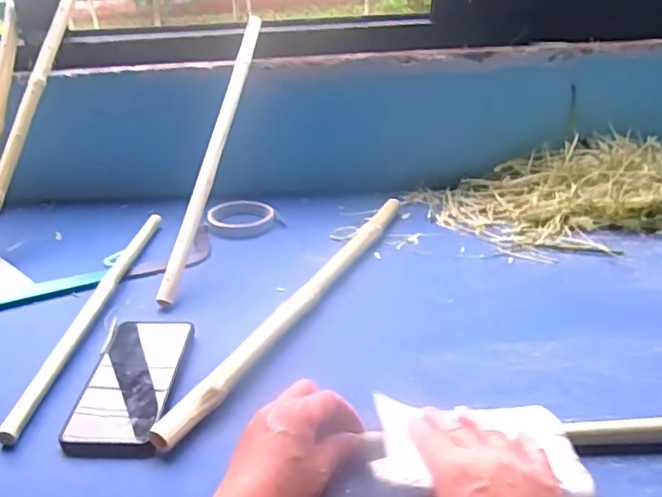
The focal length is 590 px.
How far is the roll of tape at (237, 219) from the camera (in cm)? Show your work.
Edges: (206, 219), (277, 219)
Actual span ≈ 9.7 cm
Span in pixels = 277 − 206 = 71 px
Depth = focal length × actual span / span in pixels = 590 × 9.7 / 71 = 80.6 cm
